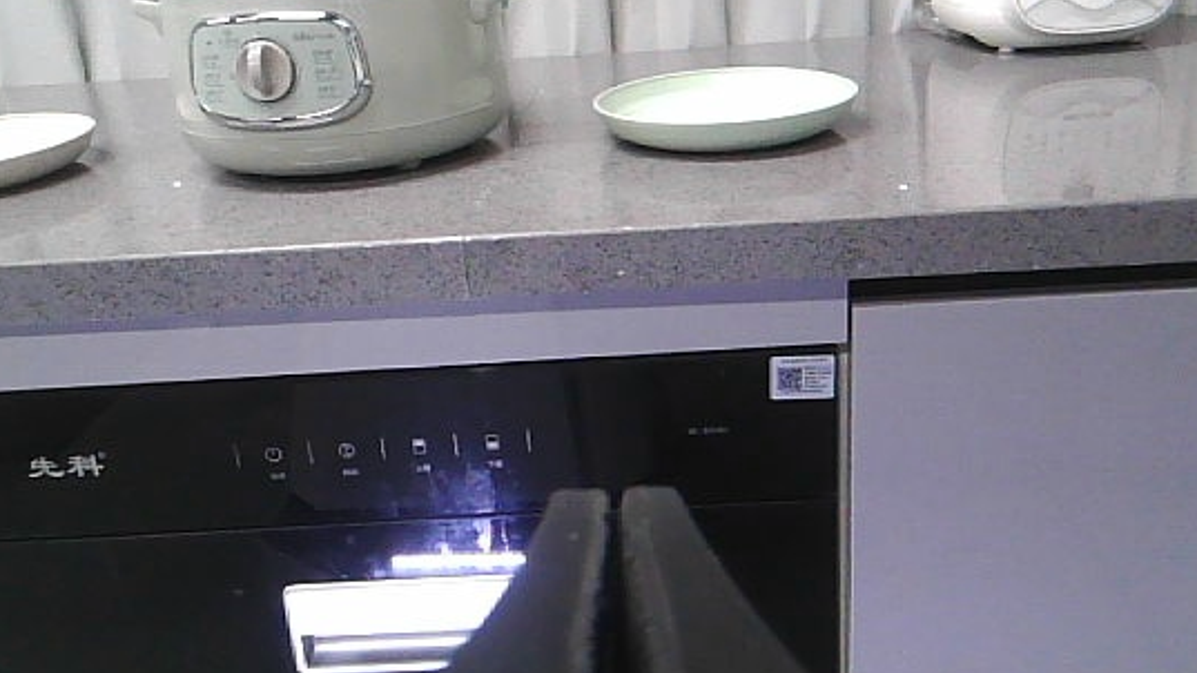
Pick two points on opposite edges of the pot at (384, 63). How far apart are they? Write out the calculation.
Actual size: about 23.1 cm
Opposite edges: (169, 80), (503, 55)
Size in the image = sqrt((503 - 169)^2 + (80 - 55)^2) = 335 px
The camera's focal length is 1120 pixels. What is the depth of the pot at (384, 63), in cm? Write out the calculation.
Depth = focal length * actual size / size in the image = 1120 * 23.1 / 335 = 77.2 cm
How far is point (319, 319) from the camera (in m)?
0.682
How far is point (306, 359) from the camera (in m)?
0.694
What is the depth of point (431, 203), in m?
0.723
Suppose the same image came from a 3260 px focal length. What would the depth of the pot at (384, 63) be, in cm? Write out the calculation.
Depth = focal length * actual size / size in the image = 3260 * 23.1 / 335 = 224.8 cm
